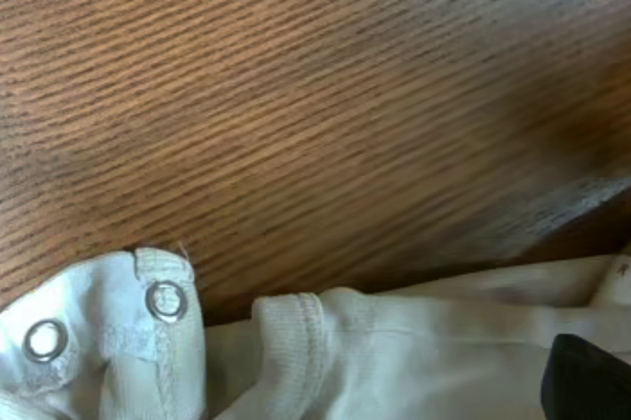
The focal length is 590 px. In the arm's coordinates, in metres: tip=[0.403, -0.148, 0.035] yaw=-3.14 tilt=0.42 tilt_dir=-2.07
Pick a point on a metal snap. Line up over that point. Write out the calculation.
Metal snap: pixel (168, 302)
Going straight down, the gripper lands at: (222, 280)
Gap right in the picture ≈ -0.013 m
Gap up in the picture ≈ -0.002 m
Picture right, in the arm's axes = (cos(yaw), sin(yaw)) = (cos(-3.14), sin(-3.14)) = (-1.000, -0.002)
Picture up, in the arm's axes = (-sin(yaw), cos(yaw)) = (0.002, -1.000)
Move = gap right × picture right + gap up × picture up = -0.013 × (-1.000, -0.002) + (-0.002) × (0.002, -1.000) = (0.013, 0.002) m
Goal = tip + move = (0.403, -0.148) + (0.013, 0.002) = (0.416, -0.146) m
Distance to move = √(0.013² + 0.002²) = 0.013 m
Lined up before moving (within 0.02 m)? 0.013 < 0.02, so yes
